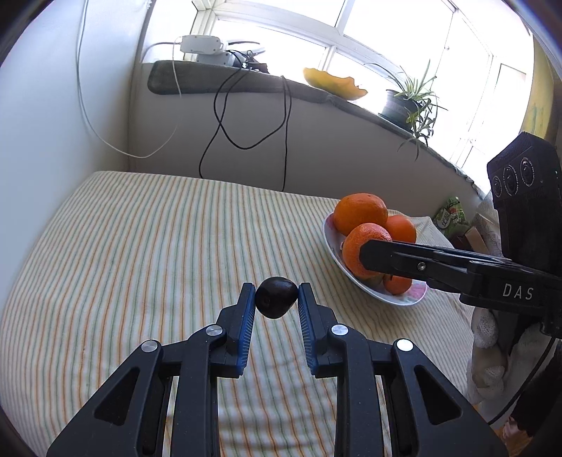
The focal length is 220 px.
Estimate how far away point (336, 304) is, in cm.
21.9
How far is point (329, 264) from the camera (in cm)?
26.4
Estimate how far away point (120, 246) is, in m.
0.189
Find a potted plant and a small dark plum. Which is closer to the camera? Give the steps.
Potted plant: pixel (410, 101), depth ≈ 43.9 cm
Small dark plum: pixel (276, 297), depth ≈ 11.0 cm
Comparison: 11.0 < 43.9
Closer: small dark plum
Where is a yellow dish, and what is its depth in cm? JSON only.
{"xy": [334, 83], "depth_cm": 41.2}
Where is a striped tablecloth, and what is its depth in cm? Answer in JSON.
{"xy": [141, 246], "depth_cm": 20.0}
